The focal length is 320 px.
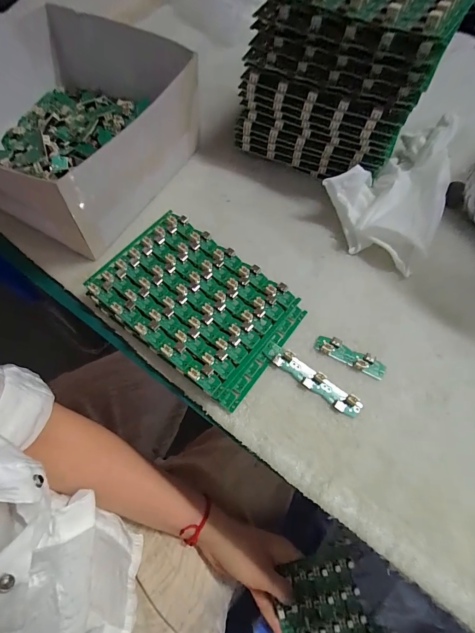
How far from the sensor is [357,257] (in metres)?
0.338

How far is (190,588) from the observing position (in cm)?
34.7

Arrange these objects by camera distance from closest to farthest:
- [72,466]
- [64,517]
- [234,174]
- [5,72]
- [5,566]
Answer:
[5,566] < [64,517] < [72,466] < [234,174] < [5,72]

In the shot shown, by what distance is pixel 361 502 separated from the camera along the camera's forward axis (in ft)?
0.788

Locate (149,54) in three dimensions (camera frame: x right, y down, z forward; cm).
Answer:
(-9.7, -27.1, 34.2)

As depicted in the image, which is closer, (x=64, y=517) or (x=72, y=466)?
(x=64, y=517)

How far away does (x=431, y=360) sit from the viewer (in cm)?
29.5

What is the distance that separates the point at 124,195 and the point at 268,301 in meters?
0.170

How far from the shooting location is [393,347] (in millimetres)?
298

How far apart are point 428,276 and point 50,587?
0.427 metres

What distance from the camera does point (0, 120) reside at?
0.609m

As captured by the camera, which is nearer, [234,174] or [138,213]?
[138,213]

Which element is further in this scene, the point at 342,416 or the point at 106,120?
the point at 106,120

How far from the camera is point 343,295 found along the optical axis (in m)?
0.321

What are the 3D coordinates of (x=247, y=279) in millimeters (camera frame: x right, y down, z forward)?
(5, -31, 295)

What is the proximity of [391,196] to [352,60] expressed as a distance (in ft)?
0.393

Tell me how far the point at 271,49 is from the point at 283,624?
1.921ft

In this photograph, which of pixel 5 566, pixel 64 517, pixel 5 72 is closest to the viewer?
pixel 5 566

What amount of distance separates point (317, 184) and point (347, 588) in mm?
464

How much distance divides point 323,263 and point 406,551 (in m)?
0.243

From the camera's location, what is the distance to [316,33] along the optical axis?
29.1 cm

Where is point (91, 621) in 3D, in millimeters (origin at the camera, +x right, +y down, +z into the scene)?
(-136, 283, 261)

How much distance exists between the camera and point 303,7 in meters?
0.292
